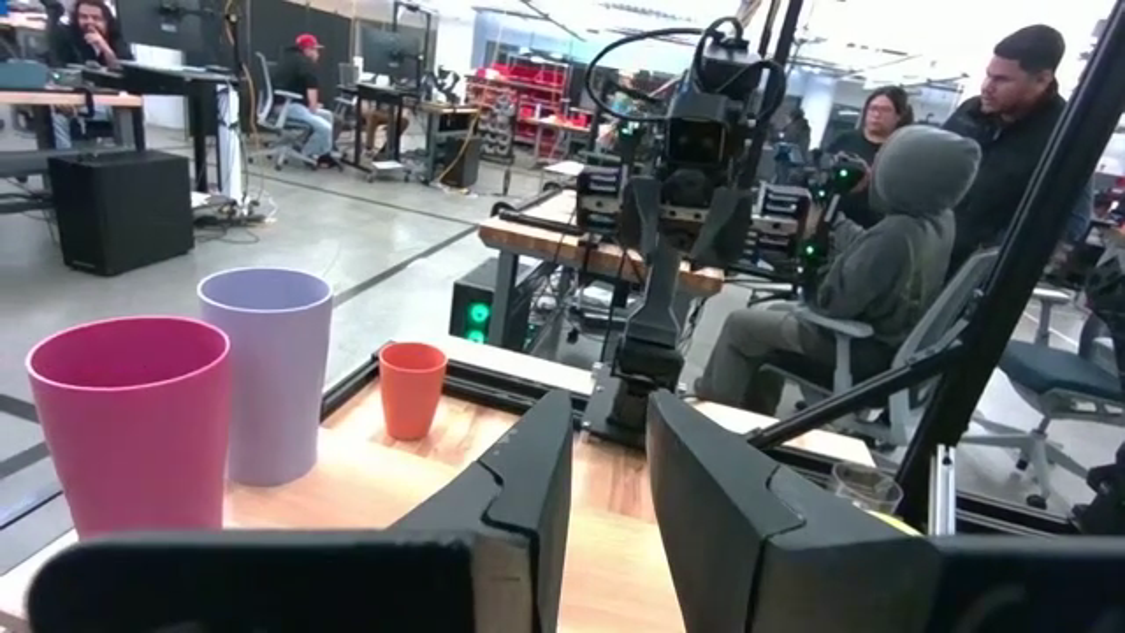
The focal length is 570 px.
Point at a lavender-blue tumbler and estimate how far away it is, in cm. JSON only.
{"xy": [248, 292], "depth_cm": 37.2}
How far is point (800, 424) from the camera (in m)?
0.722
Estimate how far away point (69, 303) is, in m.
2.632
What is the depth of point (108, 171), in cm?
282.9
